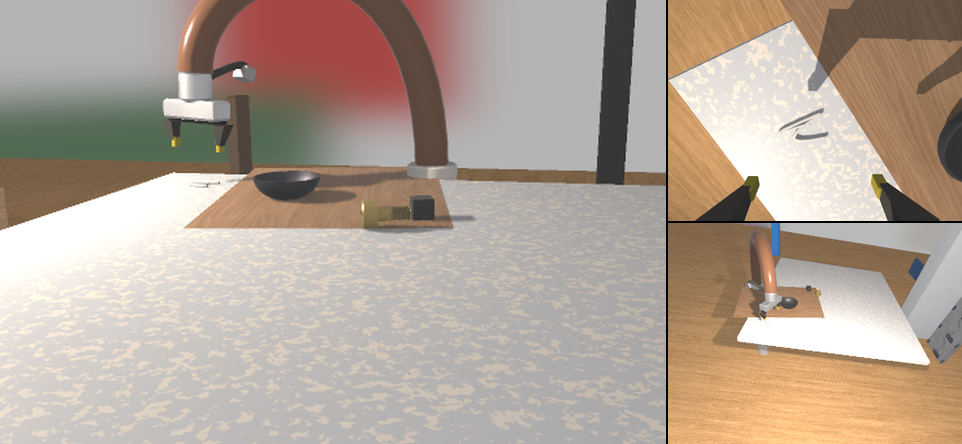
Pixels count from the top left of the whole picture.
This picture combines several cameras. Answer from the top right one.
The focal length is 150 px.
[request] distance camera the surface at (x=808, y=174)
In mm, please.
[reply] 227mm
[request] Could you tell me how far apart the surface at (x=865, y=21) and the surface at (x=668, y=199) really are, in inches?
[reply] 70.0in
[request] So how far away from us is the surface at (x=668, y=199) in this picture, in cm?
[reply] 122.3cm
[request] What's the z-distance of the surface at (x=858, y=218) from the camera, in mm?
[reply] 262mm
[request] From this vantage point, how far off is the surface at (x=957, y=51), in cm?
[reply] 16.0cm
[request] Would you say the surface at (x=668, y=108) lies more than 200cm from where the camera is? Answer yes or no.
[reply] no
